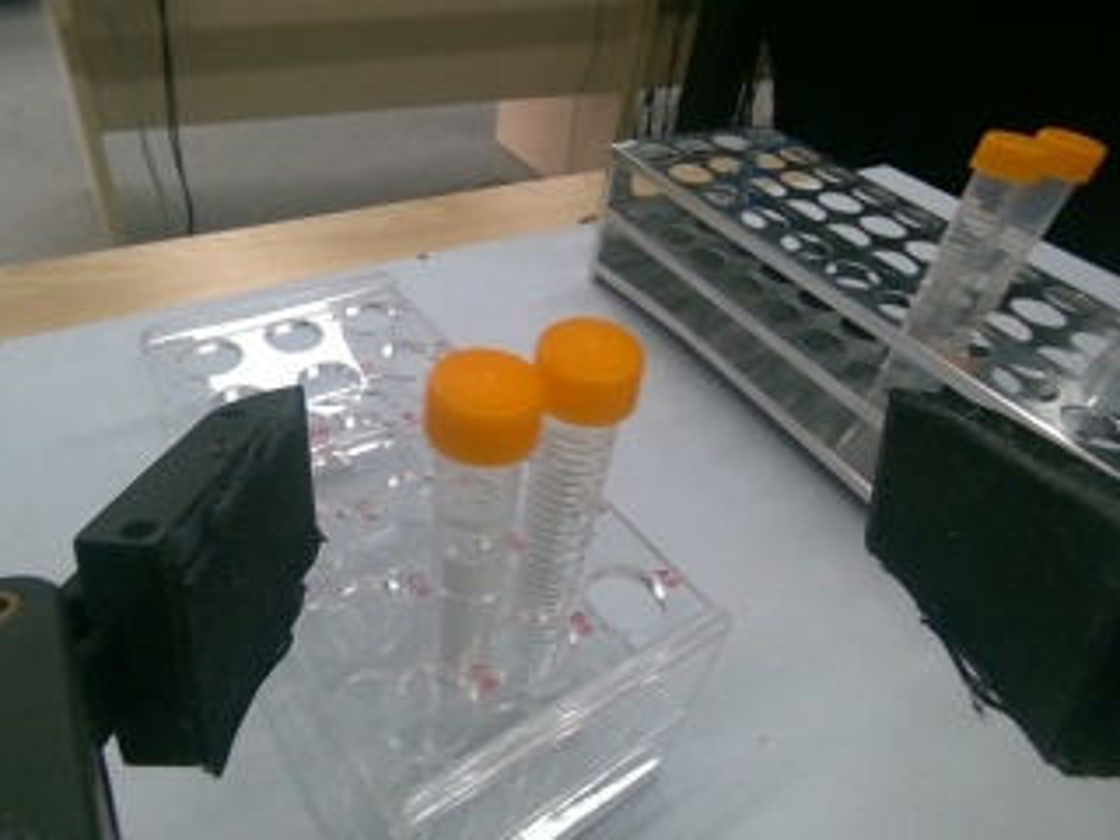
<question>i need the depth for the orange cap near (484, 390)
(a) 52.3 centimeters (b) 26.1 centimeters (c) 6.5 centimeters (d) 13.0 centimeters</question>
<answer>(d) 13.0 centimeters</answer>
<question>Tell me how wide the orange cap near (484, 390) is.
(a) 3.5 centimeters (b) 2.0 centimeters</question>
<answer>(b) 2.0 centimeters</answer>
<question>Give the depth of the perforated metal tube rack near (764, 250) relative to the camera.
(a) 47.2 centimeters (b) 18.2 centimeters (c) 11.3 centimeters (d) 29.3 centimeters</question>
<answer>(d) 29.3 centimeters</answer>
